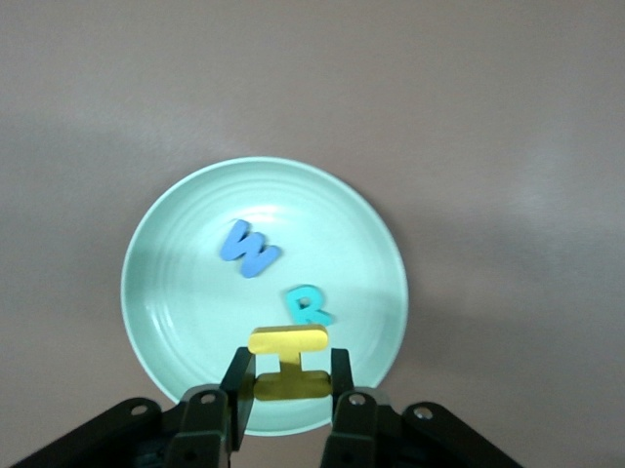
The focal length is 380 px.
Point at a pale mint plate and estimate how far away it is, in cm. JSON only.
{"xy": [191, 309], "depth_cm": 28.6}
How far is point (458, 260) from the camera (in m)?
0.279
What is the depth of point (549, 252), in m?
0.276
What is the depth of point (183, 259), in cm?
28.0
